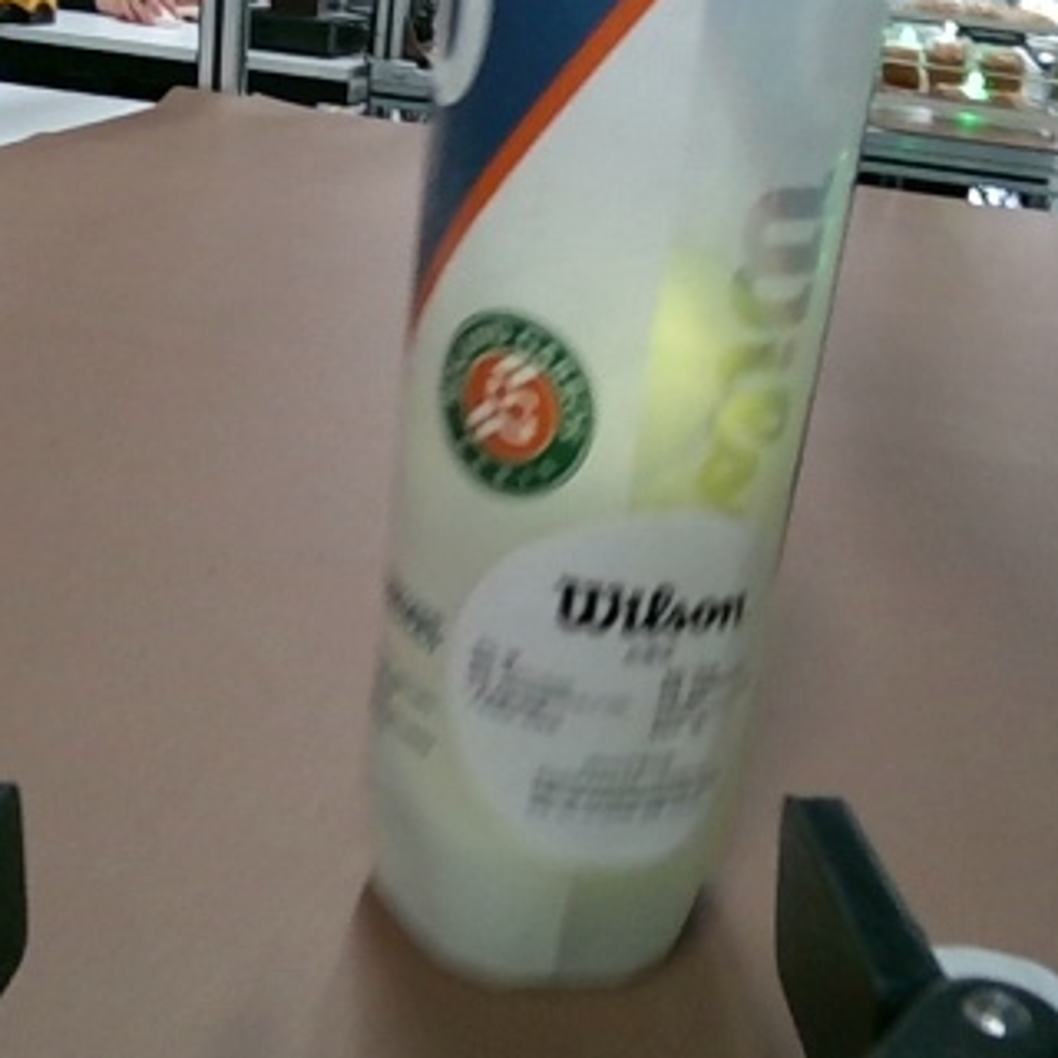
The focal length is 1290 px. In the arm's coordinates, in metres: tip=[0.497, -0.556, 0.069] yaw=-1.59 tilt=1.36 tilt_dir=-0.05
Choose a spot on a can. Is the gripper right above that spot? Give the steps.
Can: at (619, 335)
Going straight down, the gripper lands: below the picture
Error right in the picture ≈ 0.026 m
Error up in the picture ≈ 0.049 m
Picture right, in the arm's axes = (cos(yaw), sin(yaw)) = (cos(-1.59), sin(-1.59)) = (-0.019, -1.000)
Picture up, in the arm's axes = (-sin(yaw), cos(yaw)) = (1.000, -0.019)
Move = error right · picture right + error up · picture up = 0.026 · (-0.019, -1.000) + 0.049 · (1.000, -0.019) = (0.049, -0.027) m
Goal = tip + move = (0.497, -0.556) + (0.049, -0.027) = (0.546, -0.583) m
Length of the move = √(0.049² + (-0.027)²) = 0.056 m
Lined up (within 0.02 m)? 0.056 ≥ 0.02, so no
